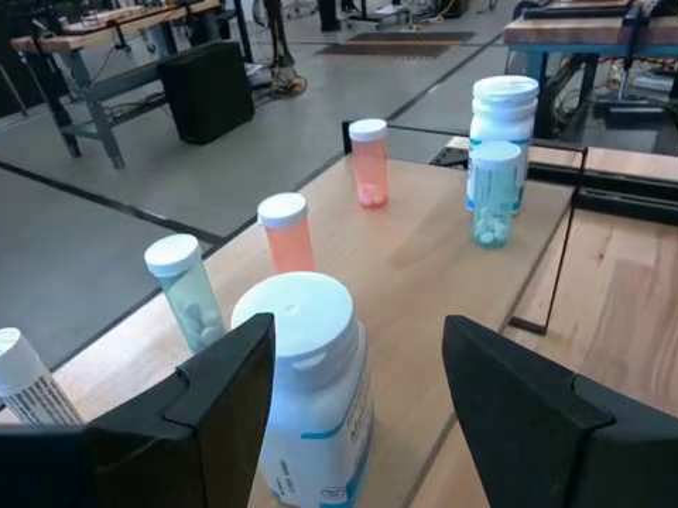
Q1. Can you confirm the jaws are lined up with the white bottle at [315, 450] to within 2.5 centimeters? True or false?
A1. False

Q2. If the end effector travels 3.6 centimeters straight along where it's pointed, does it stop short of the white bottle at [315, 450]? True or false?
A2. False

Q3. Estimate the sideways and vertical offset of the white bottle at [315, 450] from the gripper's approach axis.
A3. 1.4 centimeters left; 5.1 centimeters down

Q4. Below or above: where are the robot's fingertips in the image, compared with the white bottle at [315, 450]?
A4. Above

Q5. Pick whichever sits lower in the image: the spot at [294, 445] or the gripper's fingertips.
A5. The spot at [294, 445]

